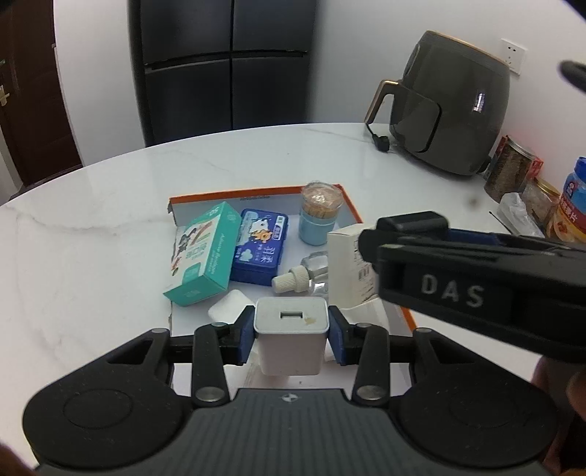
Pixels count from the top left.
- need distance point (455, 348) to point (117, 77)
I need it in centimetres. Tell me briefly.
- Point (455, 348) and point (117, 77) sit about 129.5 cm from each other.
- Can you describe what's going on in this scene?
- A black gripper reaches over a tray on a white table and has its tips on either side of a white, blocky object. The tray also holds a teal box, a dark blue box, a small container with a blue base and several pale items. Behind it are a dark kitchen appliance, some jars and containers at the right, and dark furniture against the wall.
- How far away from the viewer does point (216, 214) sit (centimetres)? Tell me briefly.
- From where the picture was taken, point (216, 214) is about 26.9 cm away.
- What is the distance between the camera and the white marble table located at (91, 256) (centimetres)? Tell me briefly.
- The distance from the camera to the white marble table located at (91, 256) is 29.4 cm.
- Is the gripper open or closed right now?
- Nearly closed, around a white object.
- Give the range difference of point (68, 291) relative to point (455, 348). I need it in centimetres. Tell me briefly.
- Measured from the camera, point (68, 291) sits behind point (455, 348) by 17.6 cm.
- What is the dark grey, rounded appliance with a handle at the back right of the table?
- It looks like an air fryer.
